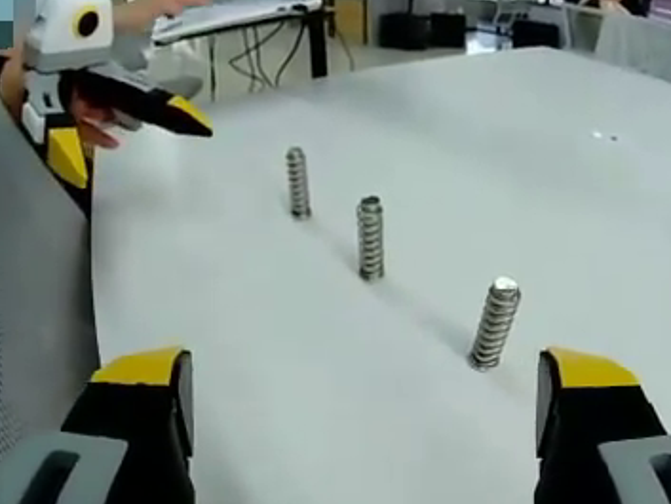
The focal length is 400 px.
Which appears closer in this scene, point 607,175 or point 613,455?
point 613,455

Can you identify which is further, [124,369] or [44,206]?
[44,206]

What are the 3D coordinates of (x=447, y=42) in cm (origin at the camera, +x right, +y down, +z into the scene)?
(149.0, -272.1, 464.7)

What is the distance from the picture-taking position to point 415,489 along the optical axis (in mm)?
153

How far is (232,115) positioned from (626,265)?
54.3cm

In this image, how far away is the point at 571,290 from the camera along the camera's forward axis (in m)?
0.238

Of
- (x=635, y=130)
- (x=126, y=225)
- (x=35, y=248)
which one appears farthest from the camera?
(x=635, y=130)

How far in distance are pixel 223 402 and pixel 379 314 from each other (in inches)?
4.11

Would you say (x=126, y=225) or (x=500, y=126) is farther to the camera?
(x=500, y=126)

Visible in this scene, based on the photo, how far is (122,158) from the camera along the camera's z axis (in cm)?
46.2

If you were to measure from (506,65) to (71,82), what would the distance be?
862mm

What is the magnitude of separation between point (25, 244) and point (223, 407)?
204mm

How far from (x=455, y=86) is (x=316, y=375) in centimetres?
60.0

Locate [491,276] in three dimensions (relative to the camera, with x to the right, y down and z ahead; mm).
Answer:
(105, 19, 259)

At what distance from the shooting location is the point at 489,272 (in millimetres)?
263

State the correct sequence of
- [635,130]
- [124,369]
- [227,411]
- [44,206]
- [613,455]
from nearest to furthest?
[613,455] < [124,369] < [227,411] < [44,206] < [635,130]

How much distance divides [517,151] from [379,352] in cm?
31.7

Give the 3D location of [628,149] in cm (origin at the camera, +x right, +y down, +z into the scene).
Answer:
(38.0, -11.6, 41.0)

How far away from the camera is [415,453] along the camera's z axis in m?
0.168

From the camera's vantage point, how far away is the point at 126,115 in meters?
0.295

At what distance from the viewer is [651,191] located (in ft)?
1.067

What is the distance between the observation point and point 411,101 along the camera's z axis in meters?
0.577

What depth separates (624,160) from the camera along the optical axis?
385 millimetres
